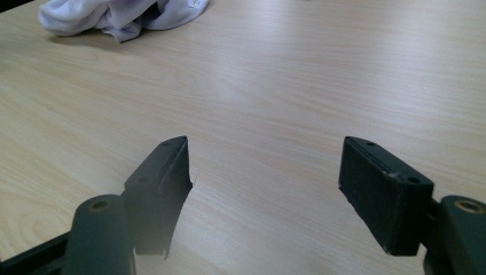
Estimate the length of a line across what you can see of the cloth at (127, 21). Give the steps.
Real span ≈ 21.2 cm
Opposite edges: (40, 21), (189, 21)
Apparent span = 189 - 40 = 149 px
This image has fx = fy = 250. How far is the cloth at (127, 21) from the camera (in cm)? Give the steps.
Depth = focal length · real span / apparent span = 250 · 21.2 / 149 = 35.6 cm
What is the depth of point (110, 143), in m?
0.208
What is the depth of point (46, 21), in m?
0.352
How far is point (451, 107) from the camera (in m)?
0.201
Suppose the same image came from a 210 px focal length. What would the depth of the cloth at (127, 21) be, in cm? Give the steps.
Depth = focal length · real span / apparent span = 210 · 21.2 / 149 = 29.9 cm
